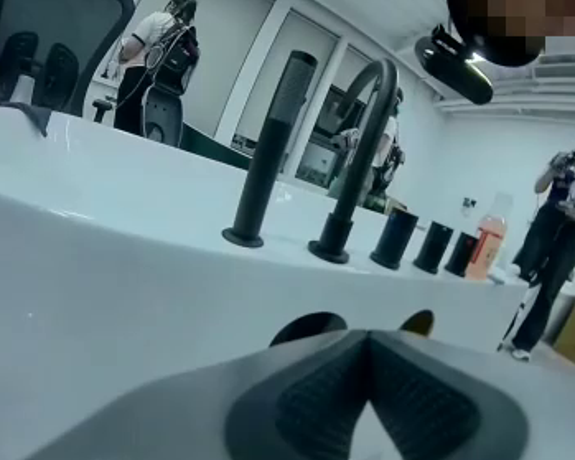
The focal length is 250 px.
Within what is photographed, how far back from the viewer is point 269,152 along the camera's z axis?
0.23m

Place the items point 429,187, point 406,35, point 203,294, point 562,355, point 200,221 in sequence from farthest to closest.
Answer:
point 429,187 → point 406,35 → point 562,355 → point 200,221 → point 203,294

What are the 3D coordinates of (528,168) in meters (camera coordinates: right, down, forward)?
(2.957, -0.731, 2.089)

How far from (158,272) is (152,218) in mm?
55

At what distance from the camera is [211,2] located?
7.744 feet

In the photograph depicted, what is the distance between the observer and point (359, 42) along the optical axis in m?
2.79

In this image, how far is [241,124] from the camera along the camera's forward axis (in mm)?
3028

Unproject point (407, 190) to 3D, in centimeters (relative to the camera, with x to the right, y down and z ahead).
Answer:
(196.9, -64.8, 372.1)

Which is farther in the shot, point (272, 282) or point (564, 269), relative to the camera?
point (564, 269)

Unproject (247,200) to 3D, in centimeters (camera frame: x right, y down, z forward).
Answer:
(-3.9, -2.9, 24.8)

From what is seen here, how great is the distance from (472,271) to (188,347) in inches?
19.87

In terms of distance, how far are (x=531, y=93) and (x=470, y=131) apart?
3.950 feet

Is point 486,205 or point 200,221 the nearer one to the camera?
point 200,221

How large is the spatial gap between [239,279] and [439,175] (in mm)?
4144

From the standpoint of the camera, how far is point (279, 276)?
0.807 ft

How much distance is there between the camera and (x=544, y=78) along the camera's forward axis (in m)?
1.41

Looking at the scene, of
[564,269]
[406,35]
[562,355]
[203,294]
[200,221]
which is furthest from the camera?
[406,35]

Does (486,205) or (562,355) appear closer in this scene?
(562,355)

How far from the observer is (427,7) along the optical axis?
1.79 metres

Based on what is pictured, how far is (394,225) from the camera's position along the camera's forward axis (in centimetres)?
31.5

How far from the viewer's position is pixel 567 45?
0.99 metres

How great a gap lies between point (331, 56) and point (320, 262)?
3.54 meters

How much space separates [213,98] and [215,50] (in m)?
0.58
